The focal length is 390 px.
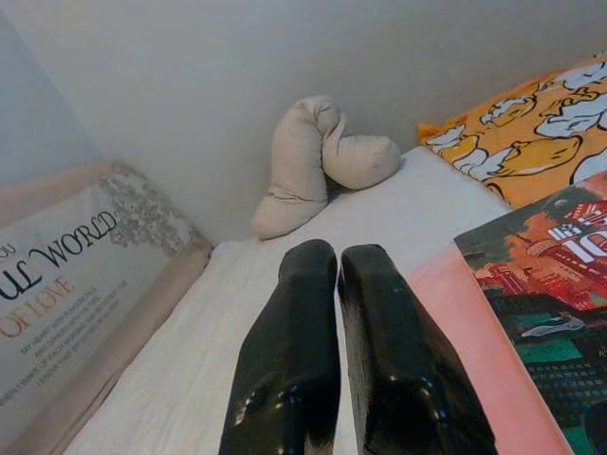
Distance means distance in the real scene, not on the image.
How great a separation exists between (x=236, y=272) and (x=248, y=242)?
234mm

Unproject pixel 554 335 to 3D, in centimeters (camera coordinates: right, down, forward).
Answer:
(11.1, 4.8, 17.2)

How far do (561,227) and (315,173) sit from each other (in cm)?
84.4

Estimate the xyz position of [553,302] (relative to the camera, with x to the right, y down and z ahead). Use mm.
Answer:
(120, 37, 187)

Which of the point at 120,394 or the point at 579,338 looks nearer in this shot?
the point at 579,338

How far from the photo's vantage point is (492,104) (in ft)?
3.402

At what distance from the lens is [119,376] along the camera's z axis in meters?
0.763

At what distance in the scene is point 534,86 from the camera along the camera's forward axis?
3.252 feet

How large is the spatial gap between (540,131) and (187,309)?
2.750 feet

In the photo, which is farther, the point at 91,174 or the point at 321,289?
the point at 91,174

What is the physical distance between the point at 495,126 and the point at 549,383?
0.852 meters

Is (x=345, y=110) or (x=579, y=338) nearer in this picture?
(x=579, y=338)

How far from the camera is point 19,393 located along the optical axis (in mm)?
654

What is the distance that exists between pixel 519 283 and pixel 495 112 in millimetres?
894

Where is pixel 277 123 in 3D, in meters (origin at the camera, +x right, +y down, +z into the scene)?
(-0.089, -0.312, 1.145)

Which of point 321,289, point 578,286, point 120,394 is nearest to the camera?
point 321,289

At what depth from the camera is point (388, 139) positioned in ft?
3.300

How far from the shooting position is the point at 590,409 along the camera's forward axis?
141 mm

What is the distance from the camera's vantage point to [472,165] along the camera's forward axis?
2.496 ft

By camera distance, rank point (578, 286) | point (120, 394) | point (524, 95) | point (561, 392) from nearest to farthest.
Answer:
point (561, 392) < point (578, 286) < point (120, 394) < point (524, 95)

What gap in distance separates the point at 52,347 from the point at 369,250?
84.5cm

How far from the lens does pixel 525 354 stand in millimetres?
172

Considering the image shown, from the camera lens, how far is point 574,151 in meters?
0.594
